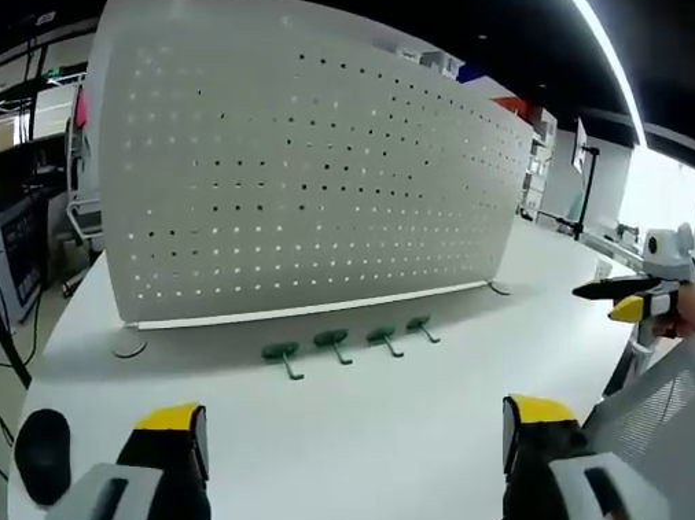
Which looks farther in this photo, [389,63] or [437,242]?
[437,242]

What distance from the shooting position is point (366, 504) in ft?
0.544

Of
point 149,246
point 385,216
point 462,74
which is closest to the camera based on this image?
point 149,246

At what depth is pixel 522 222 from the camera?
1625 millimetres

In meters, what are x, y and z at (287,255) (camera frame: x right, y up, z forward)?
(-0.076, 0.005, 0.364)

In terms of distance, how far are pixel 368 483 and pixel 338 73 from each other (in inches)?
16.44

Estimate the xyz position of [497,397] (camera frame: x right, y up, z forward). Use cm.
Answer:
(18.1, -16.4, 28.8)

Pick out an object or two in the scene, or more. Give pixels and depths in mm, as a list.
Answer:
- upright pegboard [309,162]: 327 mm

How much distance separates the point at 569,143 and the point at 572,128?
1.462 feet

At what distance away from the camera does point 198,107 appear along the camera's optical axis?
0.244 m

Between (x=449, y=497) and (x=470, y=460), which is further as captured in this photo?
(x=470, y=460)

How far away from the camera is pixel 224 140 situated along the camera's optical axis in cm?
27.3

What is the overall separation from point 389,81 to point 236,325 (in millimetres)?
375

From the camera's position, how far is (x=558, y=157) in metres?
4.137

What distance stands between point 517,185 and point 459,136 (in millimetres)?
220

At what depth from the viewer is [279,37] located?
24.5cm

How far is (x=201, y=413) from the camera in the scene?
0.093 m

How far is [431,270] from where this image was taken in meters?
0.500
